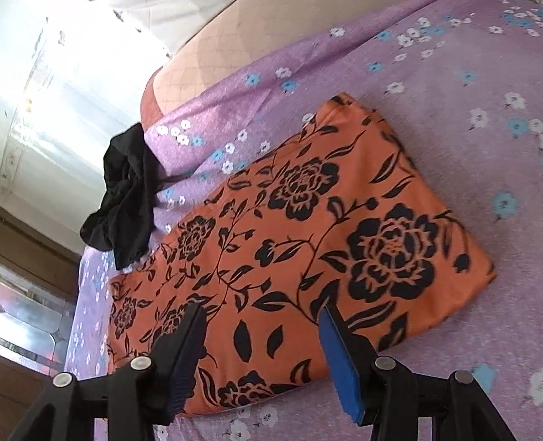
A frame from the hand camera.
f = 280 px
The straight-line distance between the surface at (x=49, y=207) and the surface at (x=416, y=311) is 137.2 cm.
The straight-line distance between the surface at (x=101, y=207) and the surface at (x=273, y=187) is 51.5 cm.
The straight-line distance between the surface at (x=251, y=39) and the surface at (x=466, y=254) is 46.9 cm.
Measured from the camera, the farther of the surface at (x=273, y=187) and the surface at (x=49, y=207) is the surface at (x=49, y=207).
